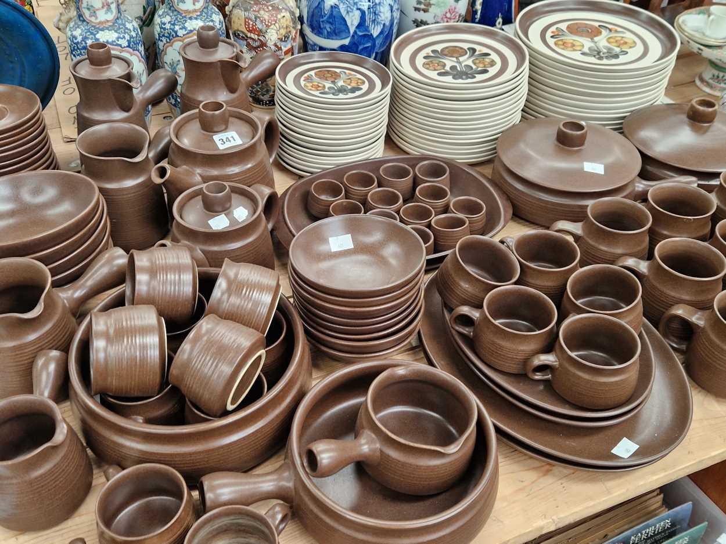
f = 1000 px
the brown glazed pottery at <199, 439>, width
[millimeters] 221 mm
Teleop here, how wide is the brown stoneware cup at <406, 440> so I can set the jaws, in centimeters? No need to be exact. 13 cm
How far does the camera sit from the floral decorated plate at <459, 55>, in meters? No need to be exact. 1.52 m
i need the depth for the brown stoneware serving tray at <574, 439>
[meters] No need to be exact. 1.09 m
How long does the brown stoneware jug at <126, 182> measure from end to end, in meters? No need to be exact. 0.16 m
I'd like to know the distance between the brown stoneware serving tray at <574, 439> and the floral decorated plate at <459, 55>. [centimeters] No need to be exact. 68 cm
